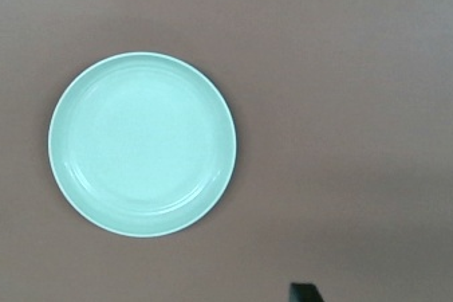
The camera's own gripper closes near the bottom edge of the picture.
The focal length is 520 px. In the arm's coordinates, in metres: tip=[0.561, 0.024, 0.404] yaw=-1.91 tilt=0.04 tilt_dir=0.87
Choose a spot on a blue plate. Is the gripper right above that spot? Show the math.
Blue plate: at (142, 142)
Spot straight below the gripper: (176, 123)
Gap right in the picture ≈ -0.037 m
Gap up in the picture ≈ -0.021 m
Picture right, in the arm's axes = (cos(yaw), sin(yaw)) = (cos(-1.91), sin(-1.91)) = (-0.333, -0.943)
Picture up, in the arm's axes = (-sin(yaw), cos(yaw)) = (0.943, -0.333)
Move = gap right × picture right + gap up × picture up = -0.037 × (-0.333, -0.943) + (-0.021) × (0.943, -0.333) = (-0.007, 0.042) m
Target = tip + move = (0.561, 0.024) + (-0.007, 0.042) = (0.554, 0.066) m
Length of the move = √((-0.007)² + 0.042²) = 0.043 m
Lined up (within 0.02 m)? 0.043 ≥ 0.02, so no
